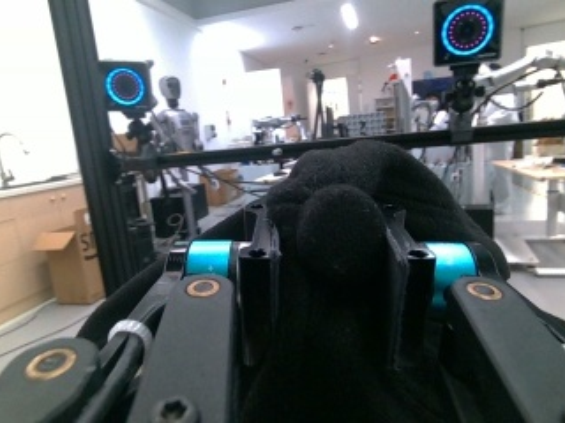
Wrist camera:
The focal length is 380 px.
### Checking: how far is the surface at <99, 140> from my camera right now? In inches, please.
44.7 in.

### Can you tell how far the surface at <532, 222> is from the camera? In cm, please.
349.0 cm.

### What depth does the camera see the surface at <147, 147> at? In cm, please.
112.4 cm.

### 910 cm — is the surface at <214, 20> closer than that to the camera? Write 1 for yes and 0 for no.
1

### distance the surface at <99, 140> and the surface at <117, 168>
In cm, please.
9.6 cm.

